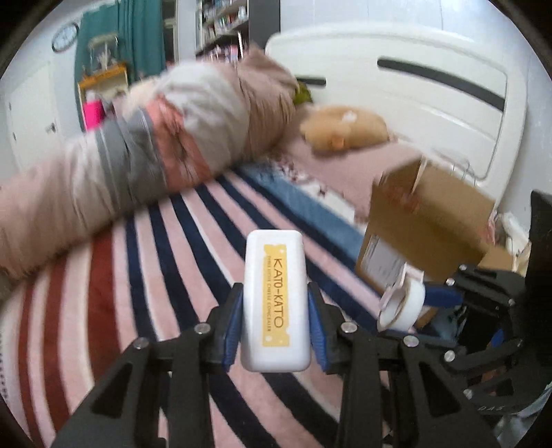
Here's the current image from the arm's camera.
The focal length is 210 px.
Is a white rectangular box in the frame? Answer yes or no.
yes
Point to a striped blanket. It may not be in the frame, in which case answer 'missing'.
(166, 276)
